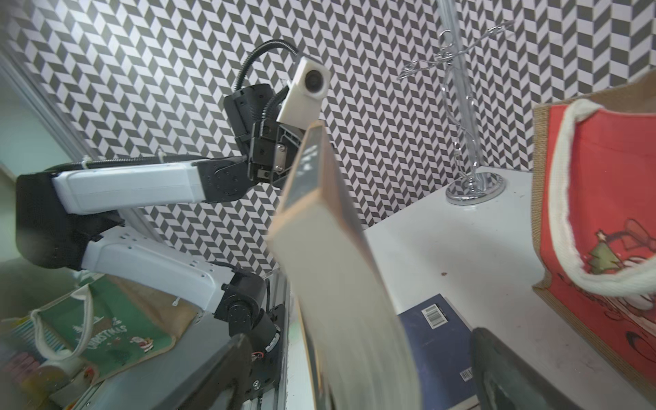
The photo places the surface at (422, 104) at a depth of 0.685 metres.
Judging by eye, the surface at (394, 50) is 0.626 metres from the camera.
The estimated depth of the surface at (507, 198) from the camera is 0.538 metres.
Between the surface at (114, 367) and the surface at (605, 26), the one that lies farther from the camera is the surface at (114, 367).
